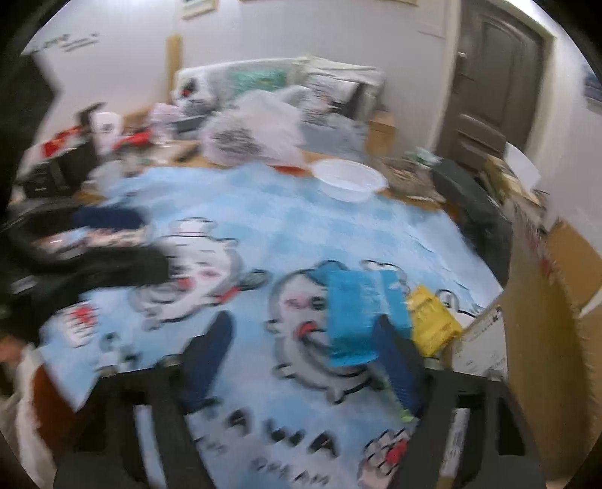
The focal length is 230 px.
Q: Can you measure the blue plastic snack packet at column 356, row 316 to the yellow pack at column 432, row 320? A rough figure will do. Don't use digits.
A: eleven centimetres
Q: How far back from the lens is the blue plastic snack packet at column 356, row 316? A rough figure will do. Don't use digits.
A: seventeen centimetres
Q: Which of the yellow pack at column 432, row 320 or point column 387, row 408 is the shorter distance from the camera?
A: point column 387, row 408
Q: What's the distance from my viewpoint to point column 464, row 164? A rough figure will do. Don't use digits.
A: one hundred fifty centimetres
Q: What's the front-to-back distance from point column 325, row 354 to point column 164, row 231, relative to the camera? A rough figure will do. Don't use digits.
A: ten centimetres
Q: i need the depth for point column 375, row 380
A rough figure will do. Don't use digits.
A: eighteen centimetres
